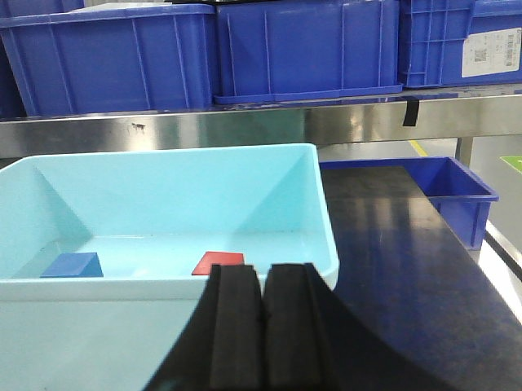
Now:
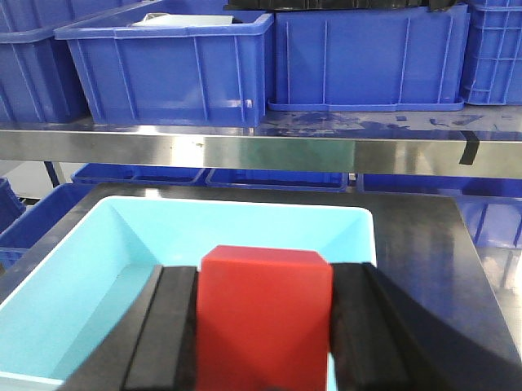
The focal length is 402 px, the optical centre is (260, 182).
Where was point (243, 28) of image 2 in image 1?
[182, 7]
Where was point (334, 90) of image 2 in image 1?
[279, 79]
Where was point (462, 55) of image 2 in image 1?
[395, 40]
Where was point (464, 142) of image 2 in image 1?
[405, 102]
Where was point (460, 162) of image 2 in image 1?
[403, 124]
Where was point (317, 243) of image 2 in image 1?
[264, 189]
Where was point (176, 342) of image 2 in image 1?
on the gripper
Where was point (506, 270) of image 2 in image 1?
hidden
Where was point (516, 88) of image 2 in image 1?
[449, 68]
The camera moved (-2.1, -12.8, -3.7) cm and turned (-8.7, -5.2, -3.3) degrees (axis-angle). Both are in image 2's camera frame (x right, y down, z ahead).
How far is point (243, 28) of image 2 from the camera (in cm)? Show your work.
Same point in image 1: (182, 7)
Lens distortion: small
Without the rotation = (182, 7) rotated by (8.7, 5.2, 3.3) degrees = (227, -72)
Shift in y = -72 − 28 = -100 px
Pixels from centre = -72 − 182 = -254 px
Depth = (focal length × move down − pixels from centre × move ahead) / shift = (402 × (-12.8) − (-254) × (-3.7)) / (-100) = (-5145.6 − 939.8) / (-100) = -6085.4 / (-100) = 60.9 cm
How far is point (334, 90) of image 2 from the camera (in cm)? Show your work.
Same point in image 1: (279, 79)
Lens distortion: small
Without the rotation = (279, 79) rotated by (8.7, 5.2, 3.3) degrees = (326, 12)
Shift in y = 12 − 90 = -78 px
Pixels from centre = 12 − 182 = -170 px
Depth = (focal length × move down − pixels from centre × move ahead) / shift = (402 × (-12.8) − (-170) × (-3.7)) / (-78) = (-5145.6 − 629) / (-78) = -5774.6 / (-78) = 74.0 cm
